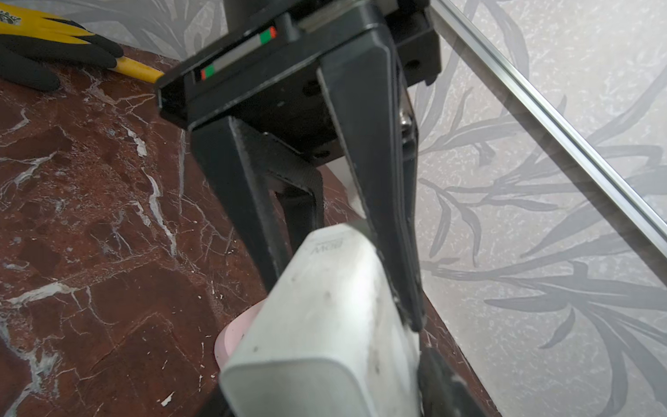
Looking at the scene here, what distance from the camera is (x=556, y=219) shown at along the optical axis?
55.8 cm

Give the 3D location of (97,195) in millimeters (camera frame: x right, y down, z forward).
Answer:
(-270, -15, 345)

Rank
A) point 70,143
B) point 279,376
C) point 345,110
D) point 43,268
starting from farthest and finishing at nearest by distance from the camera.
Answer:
point 70,143 > point 43,268 > point 345,110 > point 279,376

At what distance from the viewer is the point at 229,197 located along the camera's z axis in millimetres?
98

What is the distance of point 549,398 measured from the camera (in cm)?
59.2

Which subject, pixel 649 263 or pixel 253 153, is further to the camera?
pixel 649 263

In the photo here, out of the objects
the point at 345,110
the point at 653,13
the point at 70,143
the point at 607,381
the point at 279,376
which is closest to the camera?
the point at 279,376

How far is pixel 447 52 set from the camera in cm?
64.0

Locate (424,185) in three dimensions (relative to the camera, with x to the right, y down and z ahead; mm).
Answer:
(213, -51, 700)

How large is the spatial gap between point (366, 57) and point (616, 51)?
2.116 feet

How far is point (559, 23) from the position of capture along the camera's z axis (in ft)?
1.704

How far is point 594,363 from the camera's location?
0.546m

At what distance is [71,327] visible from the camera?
27.1cm

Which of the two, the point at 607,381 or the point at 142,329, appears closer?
the point at 142,329

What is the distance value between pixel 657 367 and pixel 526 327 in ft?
0.591

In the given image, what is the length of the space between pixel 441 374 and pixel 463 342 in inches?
27.24

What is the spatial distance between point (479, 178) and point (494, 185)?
3.3cm

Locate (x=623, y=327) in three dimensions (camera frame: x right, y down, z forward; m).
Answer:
(0.492, 0.187, 0.517)

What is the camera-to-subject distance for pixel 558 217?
555 millimetres

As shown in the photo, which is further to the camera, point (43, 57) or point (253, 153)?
point (43, 57)

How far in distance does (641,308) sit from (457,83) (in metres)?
0.491

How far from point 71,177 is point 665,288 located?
2.775ft

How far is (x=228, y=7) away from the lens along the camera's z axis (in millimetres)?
113
